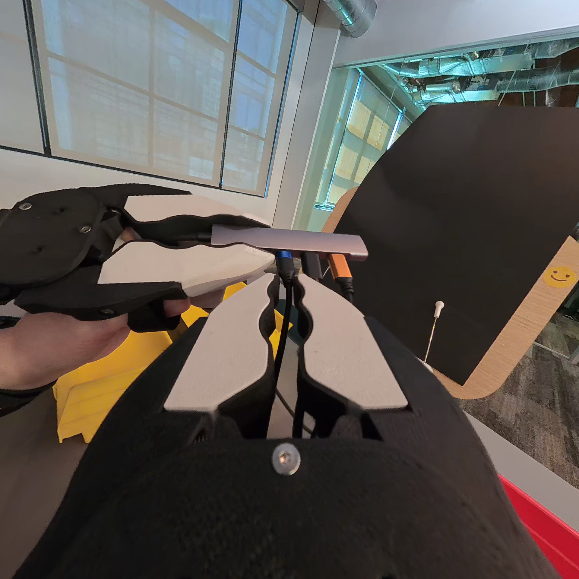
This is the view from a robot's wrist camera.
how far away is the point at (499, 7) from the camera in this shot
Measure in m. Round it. About 1.88 m.
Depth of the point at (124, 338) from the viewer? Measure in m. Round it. About 0.18 m.
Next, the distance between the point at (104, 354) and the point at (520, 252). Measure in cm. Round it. About 45 cm.
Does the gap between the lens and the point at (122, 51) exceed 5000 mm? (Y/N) N.
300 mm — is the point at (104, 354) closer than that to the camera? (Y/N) Y.
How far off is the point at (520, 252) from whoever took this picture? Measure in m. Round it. About 0.30 m.
